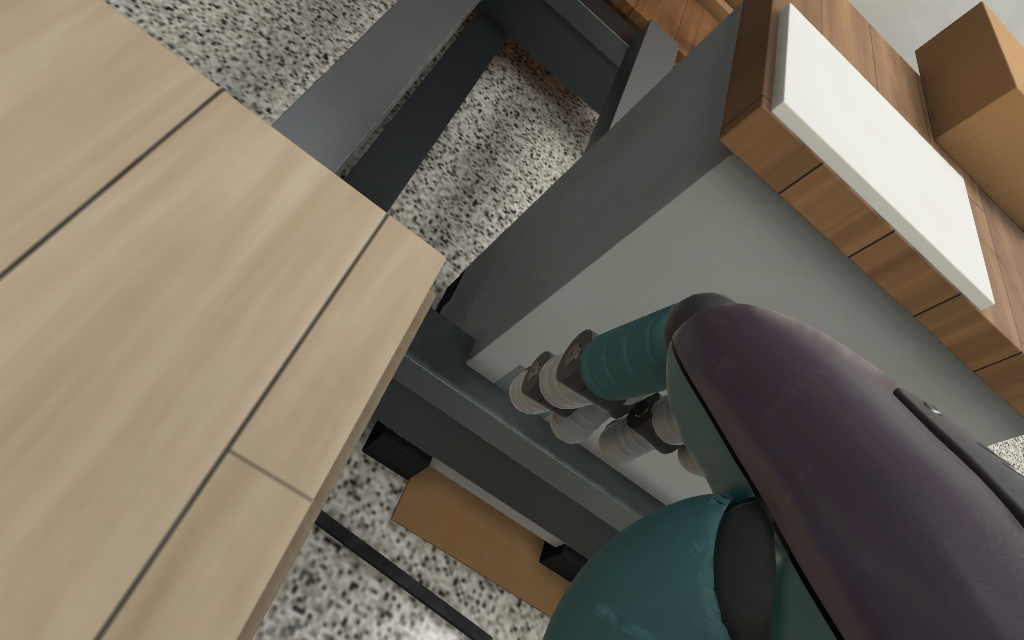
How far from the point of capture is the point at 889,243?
0.681 meters

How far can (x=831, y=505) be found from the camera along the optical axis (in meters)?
0.085

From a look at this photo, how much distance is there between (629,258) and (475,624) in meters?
0.735

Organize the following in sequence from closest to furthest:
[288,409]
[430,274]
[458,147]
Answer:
[288,409] → [430,274] → [458,147]

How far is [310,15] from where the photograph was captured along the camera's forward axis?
67.23 inches

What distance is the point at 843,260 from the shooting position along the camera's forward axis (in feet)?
2.438

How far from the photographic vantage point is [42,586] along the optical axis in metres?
0.315

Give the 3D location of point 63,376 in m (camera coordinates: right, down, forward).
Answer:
(-0.223, 0.028, 0.359)

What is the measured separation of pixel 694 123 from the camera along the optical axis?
847mm

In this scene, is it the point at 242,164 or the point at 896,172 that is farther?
the point at 896,172

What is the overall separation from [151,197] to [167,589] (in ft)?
0.740

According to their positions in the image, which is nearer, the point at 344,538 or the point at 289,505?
the point at 289,505

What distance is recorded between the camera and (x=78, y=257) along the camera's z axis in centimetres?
39.0

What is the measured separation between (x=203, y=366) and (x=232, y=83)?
1.255m

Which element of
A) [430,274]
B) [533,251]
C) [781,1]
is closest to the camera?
[430,274]

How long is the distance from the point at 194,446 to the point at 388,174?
43.67 inches

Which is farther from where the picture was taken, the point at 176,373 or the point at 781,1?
the point at 781,1

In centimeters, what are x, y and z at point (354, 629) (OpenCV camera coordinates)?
(-24.4, 47.9, 111.7)

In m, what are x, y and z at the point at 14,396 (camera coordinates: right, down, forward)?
(-0.236, 0.036, 0.343)

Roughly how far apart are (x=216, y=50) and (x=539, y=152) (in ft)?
2.798

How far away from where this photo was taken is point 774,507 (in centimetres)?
9.1

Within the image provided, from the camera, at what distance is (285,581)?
109.1cm

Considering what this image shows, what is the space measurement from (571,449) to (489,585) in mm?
369
